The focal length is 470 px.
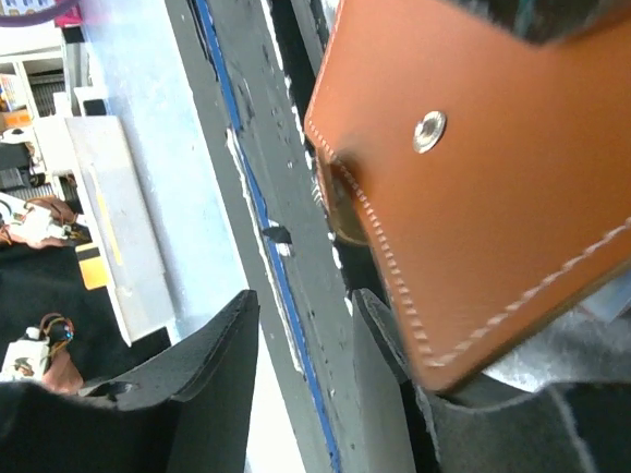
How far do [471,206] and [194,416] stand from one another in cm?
5.8

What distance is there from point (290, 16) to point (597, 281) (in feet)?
0.512

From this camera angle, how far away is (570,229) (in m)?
0.068

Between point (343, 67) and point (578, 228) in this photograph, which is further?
point (343, 67)

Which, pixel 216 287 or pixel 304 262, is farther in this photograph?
pixel 216 287

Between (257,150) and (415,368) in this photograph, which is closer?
(415,368)

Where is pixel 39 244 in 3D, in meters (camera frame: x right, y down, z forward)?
(-0.500, 0.015, 0.841)

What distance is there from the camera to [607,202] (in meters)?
0.065

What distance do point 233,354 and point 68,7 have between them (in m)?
0.293

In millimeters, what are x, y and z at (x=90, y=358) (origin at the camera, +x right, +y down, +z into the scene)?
(-390, 211, 805)

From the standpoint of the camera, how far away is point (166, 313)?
54.9 cm

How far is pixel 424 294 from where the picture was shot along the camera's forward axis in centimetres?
8.9

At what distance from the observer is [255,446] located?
406 millimetres

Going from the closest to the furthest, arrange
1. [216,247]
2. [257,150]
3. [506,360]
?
[506,360] < [257,150] < [216,247]

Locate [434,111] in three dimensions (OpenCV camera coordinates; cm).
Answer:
(2.4, -2.6, 9.7)

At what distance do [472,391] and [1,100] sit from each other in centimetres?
388.8

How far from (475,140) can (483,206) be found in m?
0.013

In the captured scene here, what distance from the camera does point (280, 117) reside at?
0.671 ft

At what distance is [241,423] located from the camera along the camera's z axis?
108 millimetres

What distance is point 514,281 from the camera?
0.074 meters

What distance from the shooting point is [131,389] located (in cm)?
7.2

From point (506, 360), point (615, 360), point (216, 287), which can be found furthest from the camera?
point (216, 287)

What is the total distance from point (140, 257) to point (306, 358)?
1.152 ft
